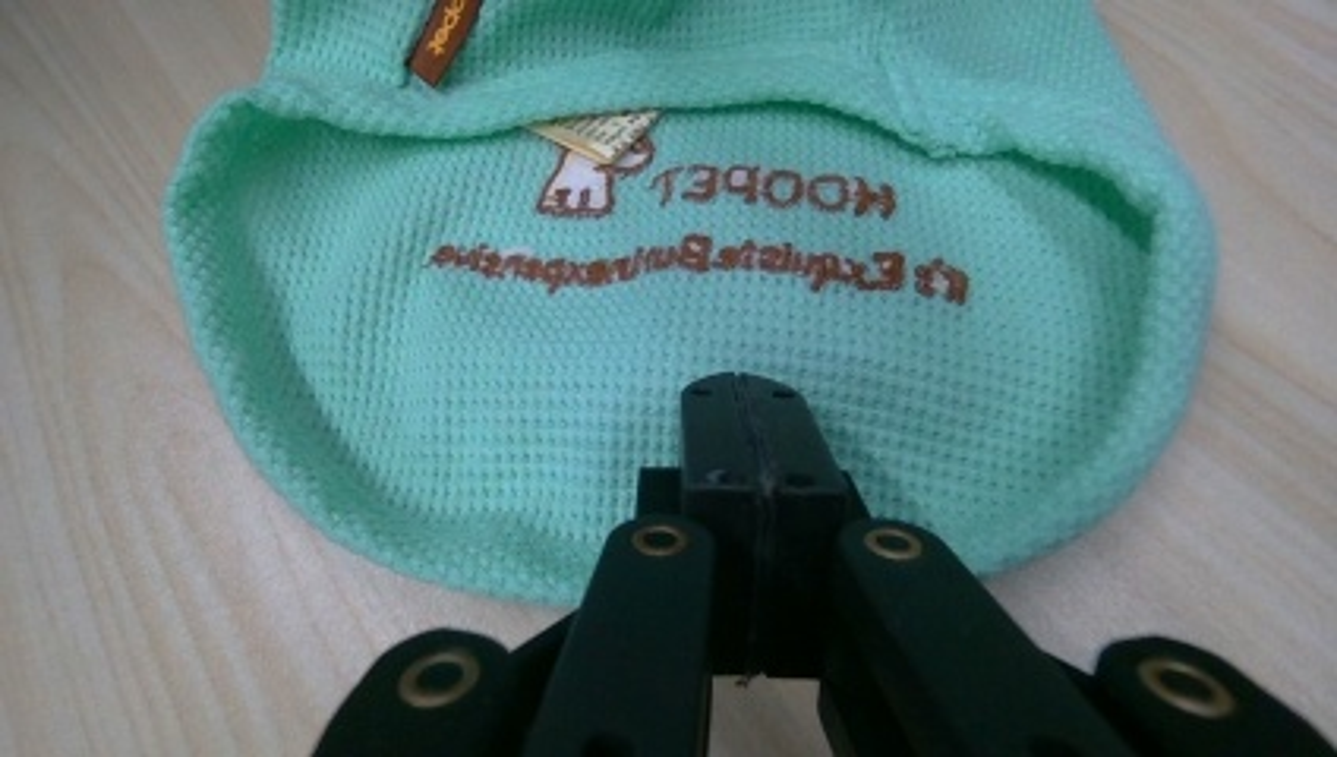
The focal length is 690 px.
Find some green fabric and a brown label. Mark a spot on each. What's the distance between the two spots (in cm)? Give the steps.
Green fabric: pixel (449, 383), depth ≈ 10.3 cm
Brown label: pixel (430, 48), depth ≈ 12.6 cm
Gap in the image plane ≈ 6.3 cm
Depth gap = 12.6 - 10.3 = 2.3 cm
Total distance = √(gap in the image plane² + depth gap²) = √(6.3² + 2.3²) = 6.7 cm
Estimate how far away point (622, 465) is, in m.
0.097
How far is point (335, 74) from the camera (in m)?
0.128
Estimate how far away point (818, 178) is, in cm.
11.0
